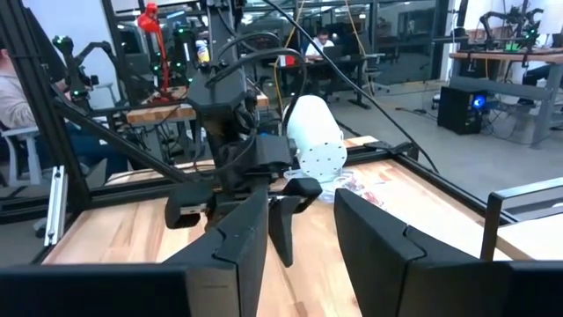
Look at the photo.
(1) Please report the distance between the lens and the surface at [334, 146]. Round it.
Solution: 52 centimetres
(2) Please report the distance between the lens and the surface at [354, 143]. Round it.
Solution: 80 centimetres
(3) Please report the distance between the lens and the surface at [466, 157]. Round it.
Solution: 260 centimetres
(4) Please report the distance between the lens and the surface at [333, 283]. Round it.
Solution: 38 centimetres
